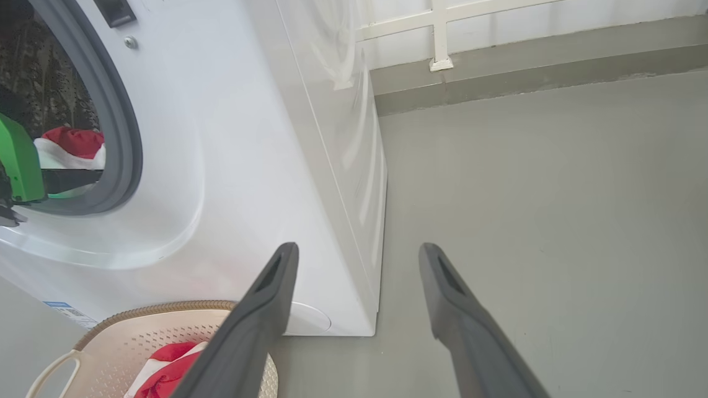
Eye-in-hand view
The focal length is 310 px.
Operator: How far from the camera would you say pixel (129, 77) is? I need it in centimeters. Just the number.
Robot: 21.1
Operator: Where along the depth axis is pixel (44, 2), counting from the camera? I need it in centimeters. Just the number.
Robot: 17.9
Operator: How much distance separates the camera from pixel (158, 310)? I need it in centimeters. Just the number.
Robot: 39.6
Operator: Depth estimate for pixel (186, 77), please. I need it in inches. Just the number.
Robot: 7.5
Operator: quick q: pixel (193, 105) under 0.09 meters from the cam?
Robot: no
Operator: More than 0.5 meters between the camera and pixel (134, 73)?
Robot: no
